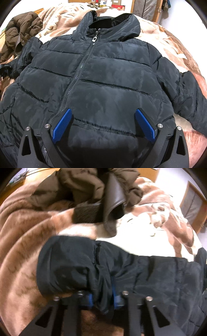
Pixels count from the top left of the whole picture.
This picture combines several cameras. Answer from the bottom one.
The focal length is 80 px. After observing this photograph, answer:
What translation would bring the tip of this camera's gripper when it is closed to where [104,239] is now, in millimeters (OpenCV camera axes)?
(4, -72, 35)

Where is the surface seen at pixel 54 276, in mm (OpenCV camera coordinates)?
(-61, 25, 86)

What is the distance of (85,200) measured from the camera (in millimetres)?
193

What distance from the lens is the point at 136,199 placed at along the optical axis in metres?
0.24

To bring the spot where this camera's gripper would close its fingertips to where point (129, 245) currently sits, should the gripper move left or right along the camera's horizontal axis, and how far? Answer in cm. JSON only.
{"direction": "right", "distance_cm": 6.0}

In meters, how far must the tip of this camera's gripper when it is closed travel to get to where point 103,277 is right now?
0.04

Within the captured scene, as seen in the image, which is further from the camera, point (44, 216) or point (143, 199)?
point (143, 199)

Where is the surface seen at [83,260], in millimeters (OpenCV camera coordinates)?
(-24, 5, 97)

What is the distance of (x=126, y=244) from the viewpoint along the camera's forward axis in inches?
6.56

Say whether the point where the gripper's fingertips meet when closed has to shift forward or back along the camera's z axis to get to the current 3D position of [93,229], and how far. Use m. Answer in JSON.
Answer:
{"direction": "forward", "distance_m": 0.047}

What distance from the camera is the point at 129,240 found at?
171mm

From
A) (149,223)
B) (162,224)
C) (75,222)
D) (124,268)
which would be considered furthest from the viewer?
(162,224)

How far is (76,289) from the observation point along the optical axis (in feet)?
0.29

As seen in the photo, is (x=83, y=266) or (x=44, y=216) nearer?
(x=83, y=266)

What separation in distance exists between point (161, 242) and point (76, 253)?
238 mm

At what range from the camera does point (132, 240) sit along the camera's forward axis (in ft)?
0.57

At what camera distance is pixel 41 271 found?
85mm

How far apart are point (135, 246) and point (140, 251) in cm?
1.5

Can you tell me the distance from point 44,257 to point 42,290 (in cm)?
4.9

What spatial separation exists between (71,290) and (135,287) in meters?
0.09

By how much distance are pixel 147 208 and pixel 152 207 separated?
0.03m

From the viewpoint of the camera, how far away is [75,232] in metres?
0.17

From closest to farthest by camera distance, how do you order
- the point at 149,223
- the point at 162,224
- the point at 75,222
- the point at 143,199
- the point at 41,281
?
the point at 41,281 < the point at 75,222 < the point at 149,223 < the point at 162,224 < the point at 143,199

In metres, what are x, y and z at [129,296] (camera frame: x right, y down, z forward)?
(0.028, 0.041, 0.072)

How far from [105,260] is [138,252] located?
0.10 meters

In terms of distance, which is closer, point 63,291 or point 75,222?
point 63,291

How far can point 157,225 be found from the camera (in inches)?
9.97
